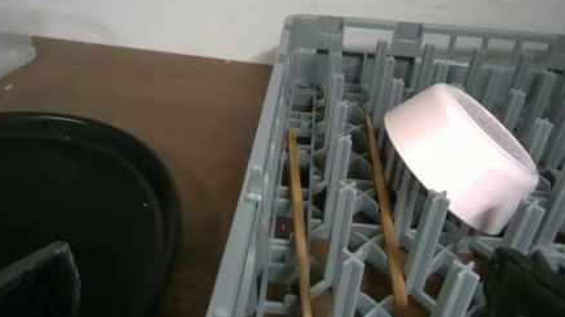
Input: distance camera the stick located at (399, 290)
(Unit: inches) Tell me briefly.
Output: Depth: 10.9 inches.
Input: Exercise: find the lateral displacement from the fingertips to the white-pink bowl located at (466, 158). (Unit: inches) Tell me briefly.
Output: Best guess: 4.9 inches right.
Input: how much left or right till im lined up with the stick located at (399, 290)
(Unit: inches) Answer in a sentence.
Output: It comes to 3.2 inches right.
